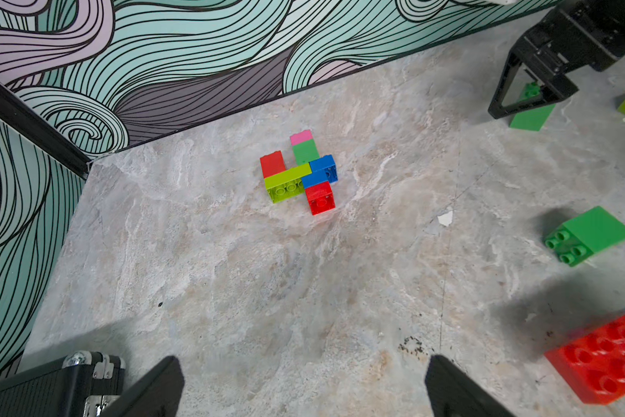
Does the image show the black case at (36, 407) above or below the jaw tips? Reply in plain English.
In the image, the black case at (36, 407) is below the jaw tips.
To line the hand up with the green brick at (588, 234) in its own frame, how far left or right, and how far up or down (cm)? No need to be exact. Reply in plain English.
Move 26 centimeters right and 3 centimeters down.
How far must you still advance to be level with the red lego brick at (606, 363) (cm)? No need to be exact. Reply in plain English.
Still 5 centimeters.
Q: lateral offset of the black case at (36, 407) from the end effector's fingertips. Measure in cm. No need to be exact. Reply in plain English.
About 24 centimeters left, I think.
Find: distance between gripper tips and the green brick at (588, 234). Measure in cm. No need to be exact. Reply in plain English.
29 centimeters.
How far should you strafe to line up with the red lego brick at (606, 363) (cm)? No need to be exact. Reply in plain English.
20 centimeters right, more or less.
